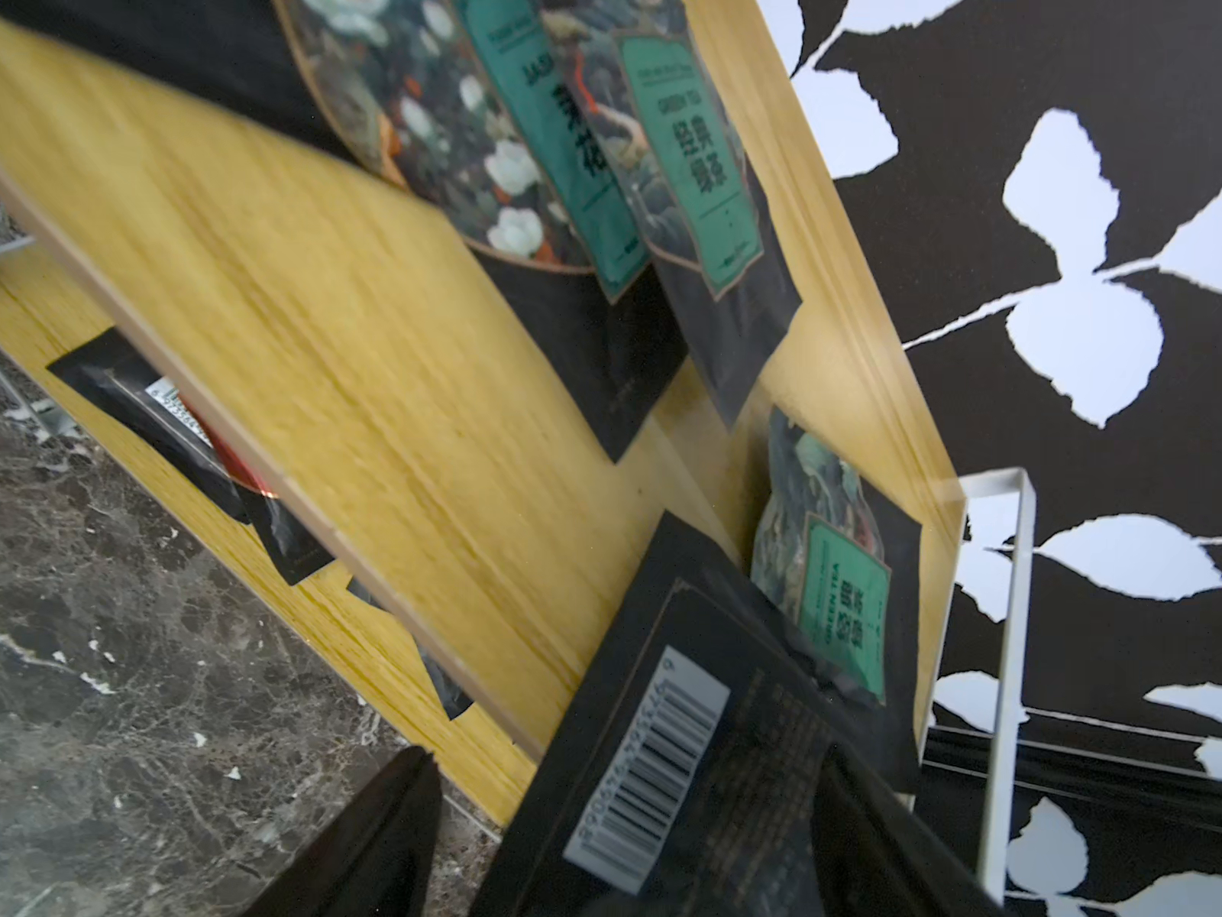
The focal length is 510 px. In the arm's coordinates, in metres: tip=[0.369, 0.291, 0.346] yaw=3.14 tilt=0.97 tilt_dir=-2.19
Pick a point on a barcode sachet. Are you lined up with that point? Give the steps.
Barcode sachet: at (716, 700)
Spot straight below the gripper: (621, 764)
Offset right in the image: about 0.012 m
Offset up in the image: about 0.011 m
Image right, in the arm's axes = (cos(yaw), sin(yaw)) = (cos(3.14), sin(3.14)) = (-1.000, 0.002)
Image up, in the arm's axes = (-sin(yaw), cos(yaw)) = (-0.002, -1.000)
Move = offset right * image right + offset up * image up = 0.012 * (-1.000, 0.002) + 0.011 * (-0.002, -1.000) = (-0.012, -0.011) m
New position = tip + move = (0.369, 0.291) + (-0.012, -0.011) = (0.357, 0.280) m
Distance to move = sqrt((-0.012)^2 + (-0.011)^2) = 0.016 m
Lined up (within 0.02 m)? 0.016 < 0.02, so yes
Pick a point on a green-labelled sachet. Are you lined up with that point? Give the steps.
Green-labelled sachet: at (842, 592)
Spot straight below the gripper: (621, 764)
Offset right in the image: about 0.066 m
Offset up in the image: about 0.032 m
Image right, in the arm's axes = (cos(yaw), sin(yaw)) = (cos(3.14), sin(3.14)) = (-1.000, 0.002)
Image up, in the arm's axes = (-sin(yaw), cos(yaw)) = (-0.002, -1.000)
Move = offset right * image right + offset up * image up = 0.066 * (-1.000, 0.002) + 0.032 * (-0.002, -1.000) = (-0.066, -0.032) m
New position = tip + move = (0.369, 0.291) + (-0.066, -0.032) = (0.303, 0.259) m
Distance to move = sqrt((-0.066)^2 + (-0.032)^2) = 0.073 m
Lined up (within 0.02 m)? 0.073 >= 0.02, so no
